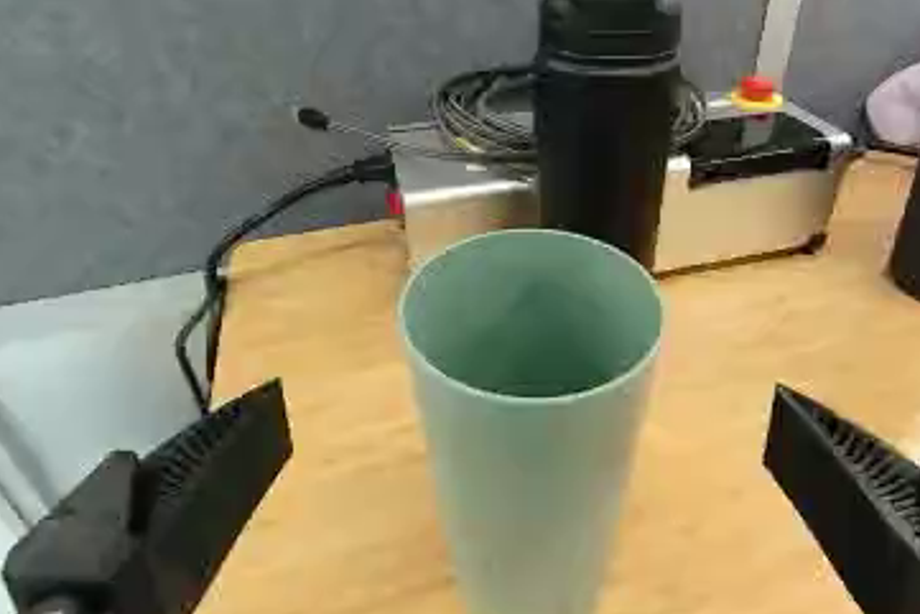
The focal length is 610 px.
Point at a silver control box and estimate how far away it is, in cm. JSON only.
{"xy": [753, 184], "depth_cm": 46.3}
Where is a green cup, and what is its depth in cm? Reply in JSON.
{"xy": [526, 324], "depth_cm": 26.3}
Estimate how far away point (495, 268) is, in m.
0.244
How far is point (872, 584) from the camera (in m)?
0.127
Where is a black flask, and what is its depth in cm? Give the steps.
Position in the image: (605, 54)
Edge pixels: (536, 75), (679, 75)
Size in the image = 679 − 536 = 143 px
Physical size ≈ 6.9 cm
Depth = focal length × physical size ÷ size in the image = 610 × 6.9 ÷ 143 = 29.4 cm
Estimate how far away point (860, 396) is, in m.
0.391
